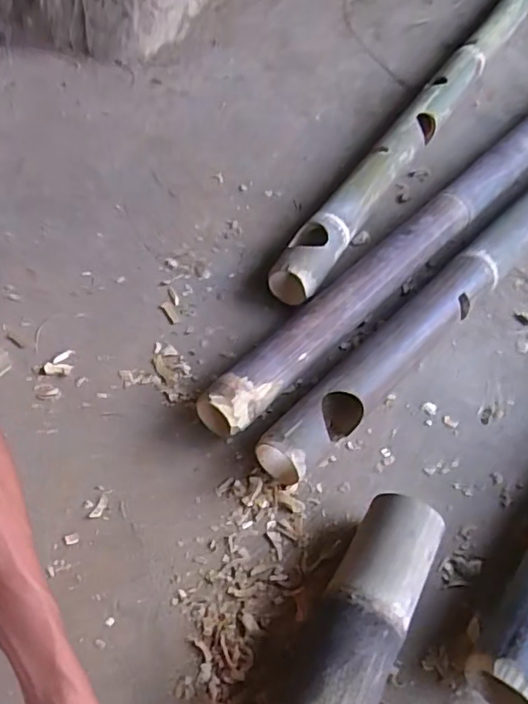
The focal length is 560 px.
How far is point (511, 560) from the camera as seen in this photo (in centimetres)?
54.5

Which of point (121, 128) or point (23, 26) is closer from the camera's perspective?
point (121, 128)

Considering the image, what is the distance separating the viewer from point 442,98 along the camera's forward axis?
95.1 cm

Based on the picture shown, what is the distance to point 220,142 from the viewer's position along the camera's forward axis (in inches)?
38.34

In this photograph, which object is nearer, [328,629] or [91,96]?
[328,629]

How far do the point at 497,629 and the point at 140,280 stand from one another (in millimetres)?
558

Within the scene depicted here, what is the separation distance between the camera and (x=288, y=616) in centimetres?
49.8

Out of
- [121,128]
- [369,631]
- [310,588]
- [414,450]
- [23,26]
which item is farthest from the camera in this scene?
[23,26]

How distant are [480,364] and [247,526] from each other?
0.344 metres

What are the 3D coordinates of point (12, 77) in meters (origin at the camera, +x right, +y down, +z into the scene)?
(-0.446, -0.468, 1.026)

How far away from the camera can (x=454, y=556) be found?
547 mm

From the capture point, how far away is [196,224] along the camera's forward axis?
0.820 metres

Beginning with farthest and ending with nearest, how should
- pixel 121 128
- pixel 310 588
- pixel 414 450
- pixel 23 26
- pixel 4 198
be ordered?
pixel 23 26 → pixel 121 128 → pixel 4 198 → pixel 414 450 → pixel 310 588

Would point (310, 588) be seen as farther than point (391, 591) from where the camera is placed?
Yes

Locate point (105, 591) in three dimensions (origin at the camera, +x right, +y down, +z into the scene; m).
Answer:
(-0.153, 0.232, 0.499)

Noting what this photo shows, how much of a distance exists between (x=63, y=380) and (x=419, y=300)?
421mm

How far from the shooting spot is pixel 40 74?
40.87 inches

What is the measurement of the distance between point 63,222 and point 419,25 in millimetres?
797

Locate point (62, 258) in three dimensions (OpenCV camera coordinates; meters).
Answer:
(-0.273, -0.118, 0.756)

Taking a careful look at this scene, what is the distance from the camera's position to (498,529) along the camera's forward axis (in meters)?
0.569

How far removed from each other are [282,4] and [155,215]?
0.626 metres

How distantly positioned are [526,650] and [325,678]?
159 millimetres

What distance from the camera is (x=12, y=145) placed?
92.0cm
